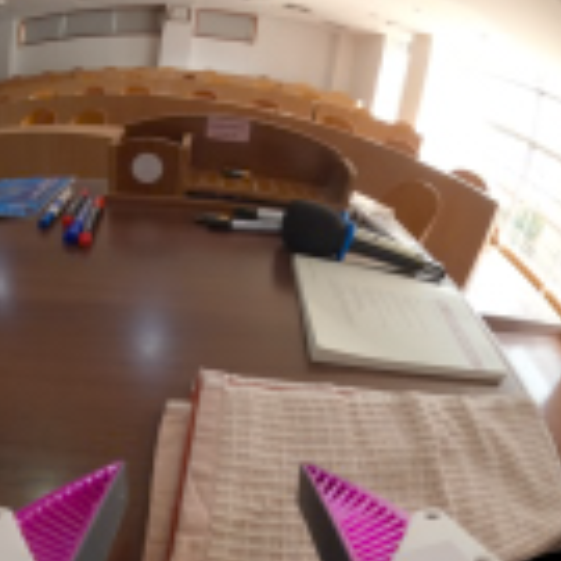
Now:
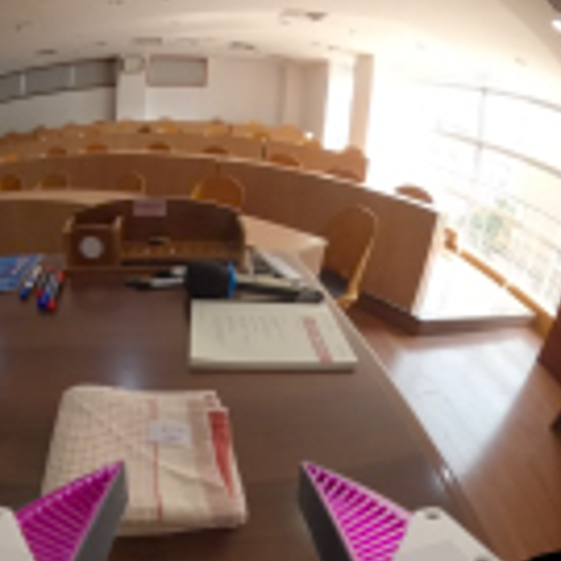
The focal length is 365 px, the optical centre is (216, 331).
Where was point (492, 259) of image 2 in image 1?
[532, 261]
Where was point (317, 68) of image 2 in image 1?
[372, 41]
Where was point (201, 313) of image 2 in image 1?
[312, 276]
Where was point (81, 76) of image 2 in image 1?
[123, 23]
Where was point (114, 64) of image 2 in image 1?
[159, 13]
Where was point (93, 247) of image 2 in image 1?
[150, 168]
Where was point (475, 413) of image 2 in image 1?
hidden
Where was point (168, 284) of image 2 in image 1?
[254, 228]
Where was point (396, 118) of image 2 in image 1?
[449, 102]
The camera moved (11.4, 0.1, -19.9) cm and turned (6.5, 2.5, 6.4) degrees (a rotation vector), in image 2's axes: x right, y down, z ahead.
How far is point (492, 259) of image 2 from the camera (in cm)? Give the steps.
In image 1: (532, 261)
Lens distortion: too large to triangulate
Depth by eye ≈ 343.5 cm
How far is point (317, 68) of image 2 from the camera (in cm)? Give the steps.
In image 1: (372, 41)
Lens distortion: too large to triangulate
Depth by eye ≈ 517.2 cm
